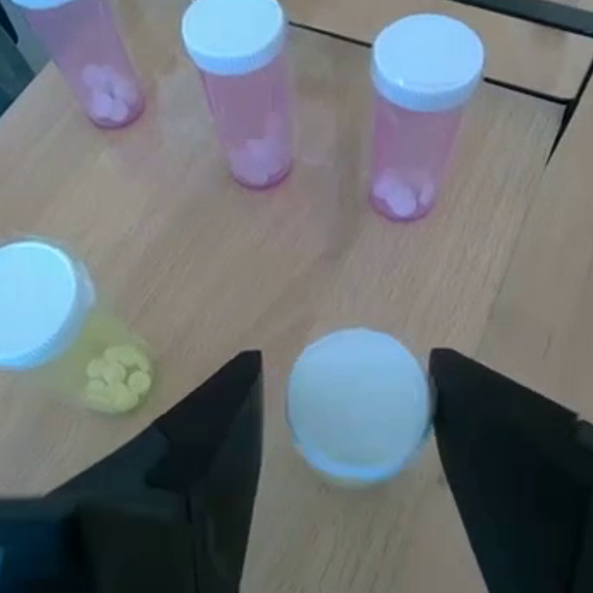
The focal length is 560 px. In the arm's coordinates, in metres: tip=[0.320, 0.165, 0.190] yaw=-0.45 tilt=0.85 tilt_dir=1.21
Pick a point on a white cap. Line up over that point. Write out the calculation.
White cap: pixel (428, 48)
Spot straight below the gripper: (354, 372)
Offset right in the picture ≈ 0.021 m
Offset up in the picture ≈ 0.079 m
Picture right, in the arm's axes = (cos(yaw), sin(yaw)) = (cos(-0.45), sin(-0.45)) = (0.900, -0.435)
Picture up, in the arm's axes = (-sin(yaw), cos(yaw)) = (0.435, 0.900)
Move = offset right × picture right + offset up × picture up = 0.021 × (0.900, -0.435) + 0.079 × (0.435, 0.900) = (0.053, 0.062) m
Target = tip + move = (0.320, 0.165) + (0.053, 0.062) = (0.373, 0.227) m
Length of the move = √(0.053² + 0.062²) = 0.082 m
Already lined up (within 0.02 m)? 0.082 ≥ 0.02, so no
